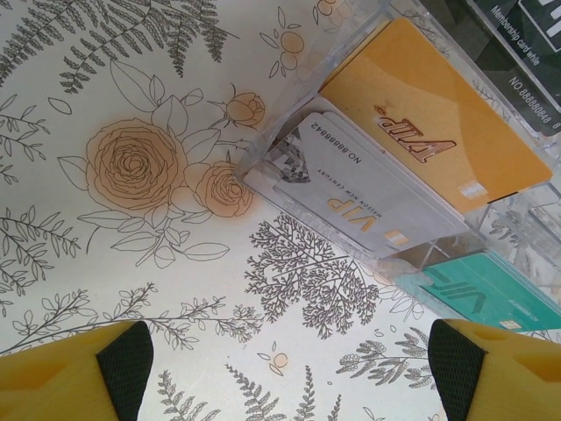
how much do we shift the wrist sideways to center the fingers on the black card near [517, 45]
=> right: 8 cm
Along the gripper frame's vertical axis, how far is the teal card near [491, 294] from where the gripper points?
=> down: 5 cm
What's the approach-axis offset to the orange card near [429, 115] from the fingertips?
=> approx. 6 cm
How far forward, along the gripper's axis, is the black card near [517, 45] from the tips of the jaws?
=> approx. 7 cm
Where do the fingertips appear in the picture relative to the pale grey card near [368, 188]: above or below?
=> below
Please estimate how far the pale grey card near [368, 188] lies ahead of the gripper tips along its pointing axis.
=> approx. 7 cm
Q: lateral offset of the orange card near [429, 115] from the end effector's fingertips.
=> right: 5 cm
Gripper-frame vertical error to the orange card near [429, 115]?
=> up: 5 cm
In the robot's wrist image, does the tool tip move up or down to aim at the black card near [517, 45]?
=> up
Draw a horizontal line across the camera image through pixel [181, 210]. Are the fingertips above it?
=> no
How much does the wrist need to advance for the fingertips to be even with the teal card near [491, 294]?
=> approx. 7 cm
